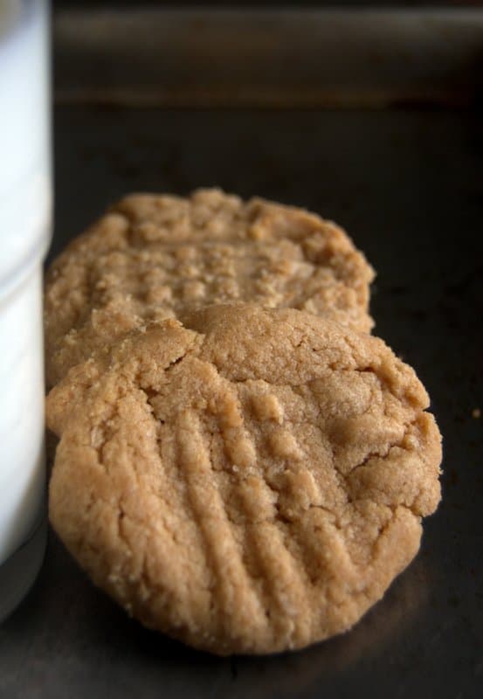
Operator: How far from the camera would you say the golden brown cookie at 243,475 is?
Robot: approx. 271 mm
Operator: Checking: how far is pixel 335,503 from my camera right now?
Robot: approx. 272 mm
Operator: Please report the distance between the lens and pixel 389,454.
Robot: approx. 277 mm
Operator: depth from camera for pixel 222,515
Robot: approx. 266 mm
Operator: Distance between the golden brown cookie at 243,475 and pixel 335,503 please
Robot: approx. 17 mm
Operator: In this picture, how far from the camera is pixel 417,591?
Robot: approx. 292 mm
